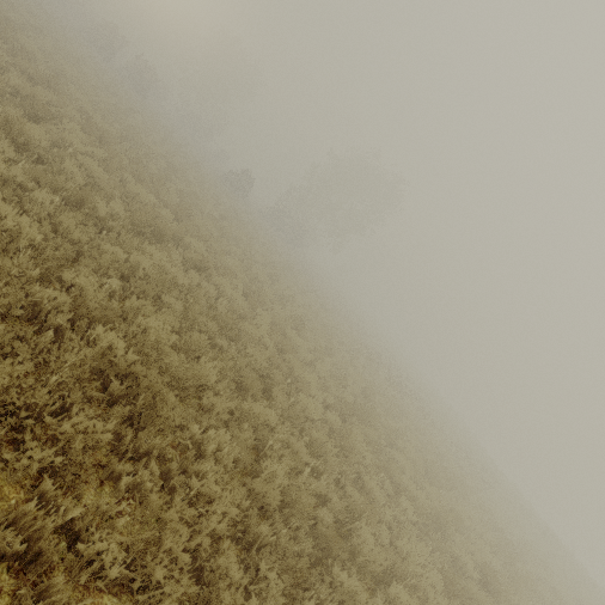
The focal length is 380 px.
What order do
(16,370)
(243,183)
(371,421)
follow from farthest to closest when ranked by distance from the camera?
(243,183)
(371,421)
(16,370)

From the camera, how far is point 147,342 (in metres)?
4.96

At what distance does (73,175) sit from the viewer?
7.57 m

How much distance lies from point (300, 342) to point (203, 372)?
6304 mm

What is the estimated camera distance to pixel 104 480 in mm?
3665

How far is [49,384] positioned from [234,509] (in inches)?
86.9

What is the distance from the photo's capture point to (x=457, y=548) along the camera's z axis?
9487 mm

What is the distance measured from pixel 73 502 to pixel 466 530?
12598 millimetres

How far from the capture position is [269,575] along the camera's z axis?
391 centimetres

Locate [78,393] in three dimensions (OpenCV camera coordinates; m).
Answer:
(-2.07, 0.84, 3.41)

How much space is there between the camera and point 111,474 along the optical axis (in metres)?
3.66

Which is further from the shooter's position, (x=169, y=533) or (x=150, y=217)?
(x=150, y=217)

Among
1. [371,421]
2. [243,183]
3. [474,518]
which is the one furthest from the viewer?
[243,183]

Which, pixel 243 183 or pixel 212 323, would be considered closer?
pixel 212 323

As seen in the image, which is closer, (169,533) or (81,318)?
(169,533)

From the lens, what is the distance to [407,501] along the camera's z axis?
8.50 metres

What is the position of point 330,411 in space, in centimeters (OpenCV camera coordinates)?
(72, 290, 1022)

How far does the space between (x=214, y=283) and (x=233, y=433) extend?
5.59 metres

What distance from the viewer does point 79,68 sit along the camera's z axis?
60.6 ft

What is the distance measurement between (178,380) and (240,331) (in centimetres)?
429

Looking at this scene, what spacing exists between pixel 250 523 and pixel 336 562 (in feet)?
4.68

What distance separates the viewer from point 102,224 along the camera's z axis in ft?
24.5

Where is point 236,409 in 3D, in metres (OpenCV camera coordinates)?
(-1.12, 1.78, 6.32)
